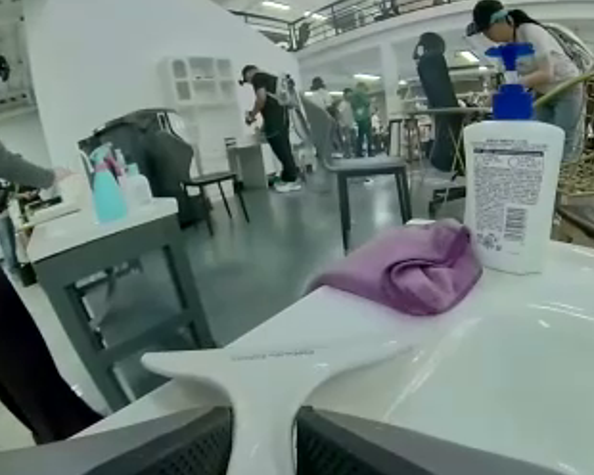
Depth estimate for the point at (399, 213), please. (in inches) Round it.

80 inches.

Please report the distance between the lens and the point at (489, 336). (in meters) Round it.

0.16 meters.

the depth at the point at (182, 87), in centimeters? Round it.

306 centimeters.

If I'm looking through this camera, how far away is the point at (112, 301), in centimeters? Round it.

99 centimeters.

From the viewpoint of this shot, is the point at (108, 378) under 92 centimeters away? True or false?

True.

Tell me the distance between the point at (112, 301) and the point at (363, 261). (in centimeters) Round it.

112 centimeters.

